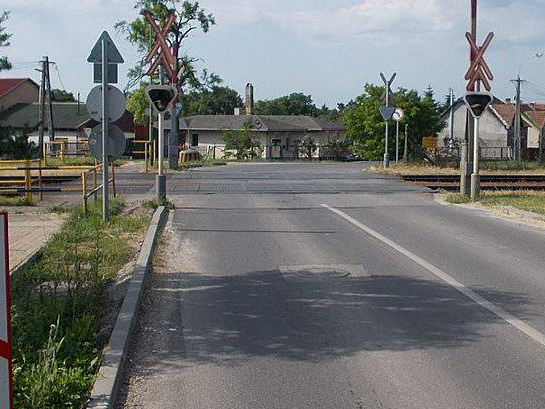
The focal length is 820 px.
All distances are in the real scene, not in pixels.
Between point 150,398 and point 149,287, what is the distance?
4212 millimetres

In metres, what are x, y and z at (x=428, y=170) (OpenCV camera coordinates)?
(7.30, -1.58, 37.96)

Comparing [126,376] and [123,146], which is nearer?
[126,376]

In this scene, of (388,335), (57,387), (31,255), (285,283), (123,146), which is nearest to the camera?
(57,387)

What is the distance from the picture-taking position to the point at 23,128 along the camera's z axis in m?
67.0

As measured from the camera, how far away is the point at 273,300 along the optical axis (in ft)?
30.7

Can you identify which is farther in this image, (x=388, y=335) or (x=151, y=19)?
(x=151, y=19)

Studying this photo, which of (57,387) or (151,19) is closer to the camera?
(57,387)

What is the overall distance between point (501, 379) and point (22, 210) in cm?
1604

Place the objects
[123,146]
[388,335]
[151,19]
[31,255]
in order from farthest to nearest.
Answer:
[151,19]
[123,146]
[31,255]
[388,335]

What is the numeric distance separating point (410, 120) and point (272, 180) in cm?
2448

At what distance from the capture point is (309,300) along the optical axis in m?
9.34

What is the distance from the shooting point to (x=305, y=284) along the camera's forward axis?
33.8ft

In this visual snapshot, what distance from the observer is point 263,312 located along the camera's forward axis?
872cm

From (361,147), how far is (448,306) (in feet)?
156

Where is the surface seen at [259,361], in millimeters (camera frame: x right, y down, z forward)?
(-103, 1307, 6961)

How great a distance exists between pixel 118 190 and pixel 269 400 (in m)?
22.4

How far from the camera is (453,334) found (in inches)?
302

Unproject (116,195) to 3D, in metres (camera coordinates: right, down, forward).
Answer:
(-4.31, -0.27, 23.59)

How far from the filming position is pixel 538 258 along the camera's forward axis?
12188 millimetres

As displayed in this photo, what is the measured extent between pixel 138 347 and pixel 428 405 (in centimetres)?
292

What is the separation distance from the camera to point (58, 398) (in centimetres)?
565

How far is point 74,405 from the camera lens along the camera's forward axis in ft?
18.6
